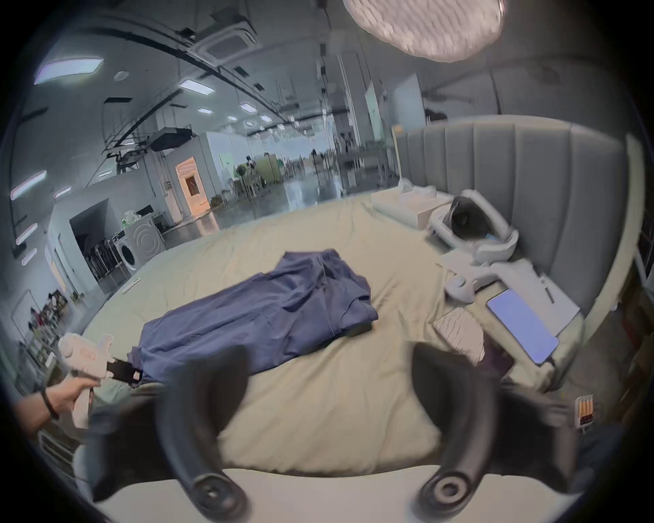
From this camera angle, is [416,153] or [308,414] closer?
[308,414]

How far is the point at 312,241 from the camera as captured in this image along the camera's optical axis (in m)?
0.598

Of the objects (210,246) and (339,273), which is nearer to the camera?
(339,273)

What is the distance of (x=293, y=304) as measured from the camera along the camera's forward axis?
0.360 meters

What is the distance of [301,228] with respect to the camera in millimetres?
698

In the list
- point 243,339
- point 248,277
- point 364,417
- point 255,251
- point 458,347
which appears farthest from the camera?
point 255,251

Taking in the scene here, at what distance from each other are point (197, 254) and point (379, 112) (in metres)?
3.971

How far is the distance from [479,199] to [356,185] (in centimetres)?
302.9

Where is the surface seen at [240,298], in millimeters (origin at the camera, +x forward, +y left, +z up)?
(431, 207, -88)

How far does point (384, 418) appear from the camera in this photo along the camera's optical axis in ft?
0.589

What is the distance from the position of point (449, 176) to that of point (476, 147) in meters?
0.186

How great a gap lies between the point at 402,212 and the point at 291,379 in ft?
1.791

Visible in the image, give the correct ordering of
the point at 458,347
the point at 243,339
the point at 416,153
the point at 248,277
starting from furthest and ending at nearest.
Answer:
the point at 416,153 → the point at 248,277 → the point at 243,339 → the point at 458,347

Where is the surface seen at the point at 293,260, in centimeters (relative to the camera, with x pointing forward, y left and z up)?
(48.8, 8.6, 0.2)

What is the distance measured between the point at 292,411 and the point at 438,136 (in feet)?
2.897

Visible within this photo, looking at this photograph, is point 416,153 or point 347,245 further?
point 416,153

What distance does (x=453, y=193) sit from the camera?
586 millimetres

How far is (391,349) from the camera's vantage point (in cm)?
25.9

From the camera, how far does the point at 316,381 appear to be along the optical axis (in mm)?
243

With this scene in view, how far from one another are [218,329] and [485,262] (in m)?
0.590

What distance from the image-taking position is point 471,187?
48.3cm

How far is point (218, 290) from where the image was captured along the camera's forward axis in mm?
493

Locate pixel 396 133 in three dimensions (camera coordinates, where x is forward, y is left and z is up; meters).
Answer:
(0.868, -0.381, 0.705)
